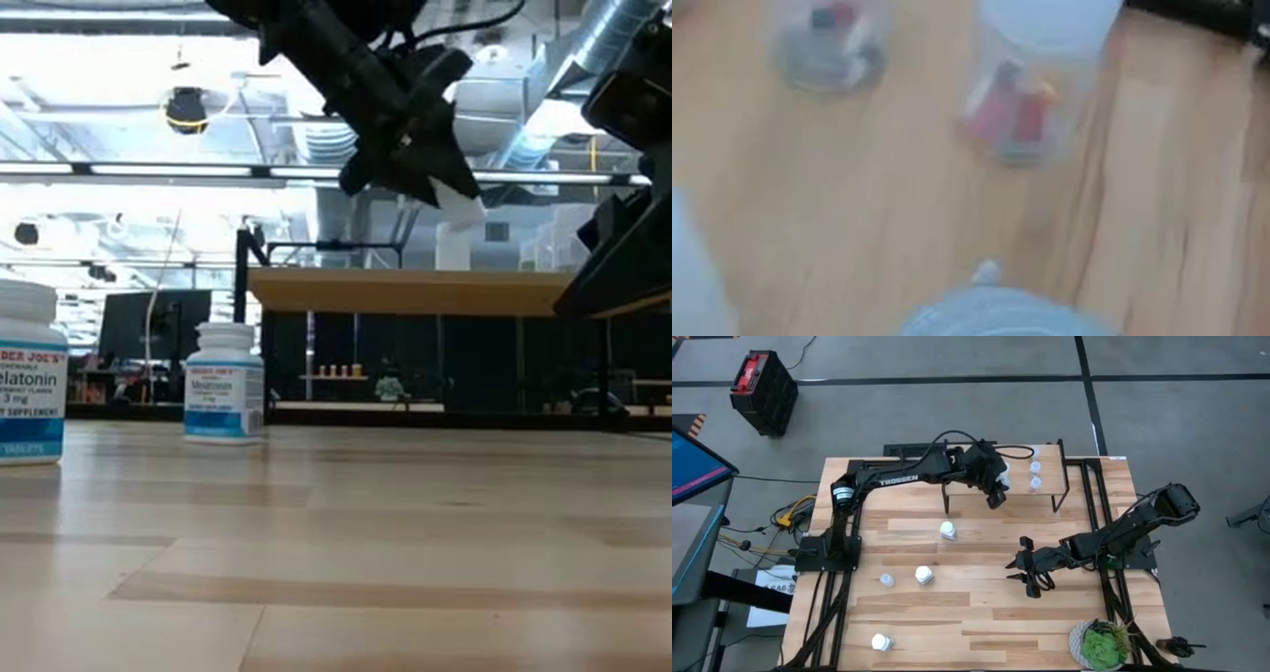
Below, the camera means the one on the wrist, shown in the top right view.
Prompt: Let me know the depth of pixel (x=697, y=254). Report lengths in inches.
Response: 4.9 in

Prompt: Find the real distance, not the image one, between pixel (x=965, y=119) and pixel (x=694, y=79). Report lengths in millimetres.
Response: 76 mm

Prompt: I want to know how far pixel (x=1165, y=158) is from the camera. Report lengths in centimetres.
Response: 38.9 cm

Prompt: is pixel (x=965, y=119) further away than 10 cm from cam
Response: yes

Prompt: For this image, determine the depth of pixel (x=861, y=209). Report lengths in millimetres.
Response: 182 mm

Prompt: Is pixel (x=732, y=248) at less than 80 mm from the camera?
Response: no

